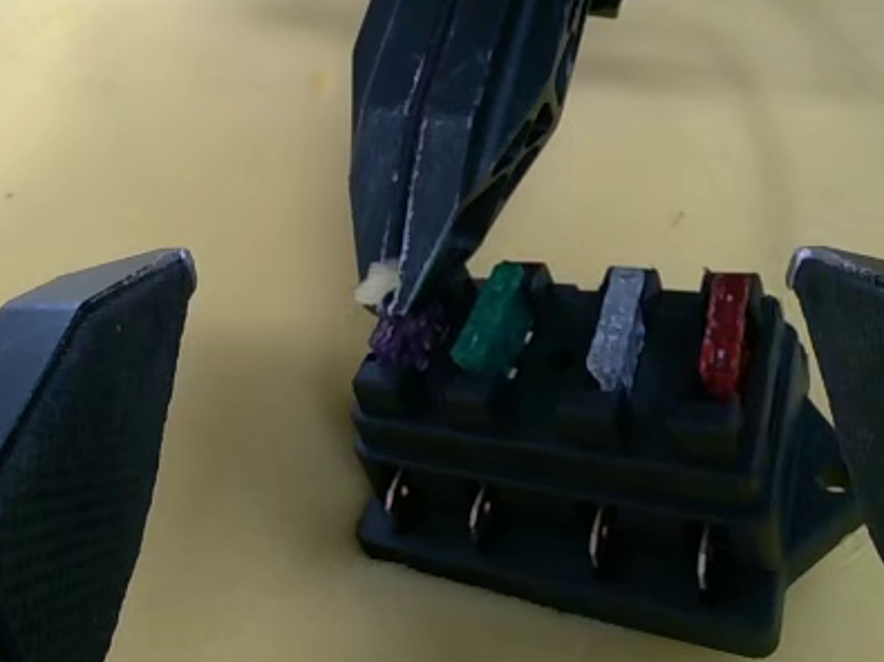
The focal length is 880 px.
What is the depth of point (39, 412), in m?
0.065
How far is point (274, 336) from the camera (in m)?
0.157
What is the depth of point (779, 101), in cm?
21.0
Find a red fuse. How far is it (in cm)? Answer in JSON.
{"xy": [730, 289], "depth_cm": 12.2}
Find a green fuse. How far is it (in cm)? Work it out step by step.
Location: (495, 332)
Edge pixels: (476, 373), (525, 270)
Span in the image = √((525 - 476)² + (373 - 270)²) = 114 px
Physical span ≈ 1.7 cm
Depth = focal length · physical span / span in the image = 880 · 1.7 / 114 = 13.1 cm
